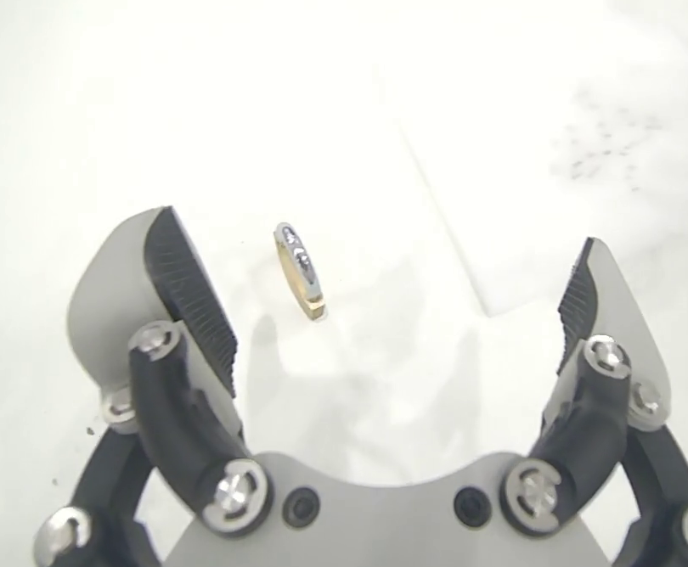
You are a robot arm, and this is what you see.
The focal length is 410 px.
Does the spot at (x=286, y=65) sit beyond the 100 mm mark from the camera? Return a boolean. True
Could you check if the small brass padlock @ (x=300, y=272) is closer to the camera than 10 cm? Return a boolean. False
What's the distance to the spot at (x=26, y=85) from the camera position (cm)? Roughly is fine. Estimated at 24 cm.
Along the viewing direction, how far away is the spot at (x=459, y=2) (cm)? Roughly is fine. It's roughly 29 cm from the lens.
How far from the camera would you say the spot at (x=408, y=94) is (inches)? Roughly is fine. I'd estimate 10 in.
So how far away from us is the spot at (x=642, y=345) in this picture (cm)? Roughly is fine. I'd say 9 cm.
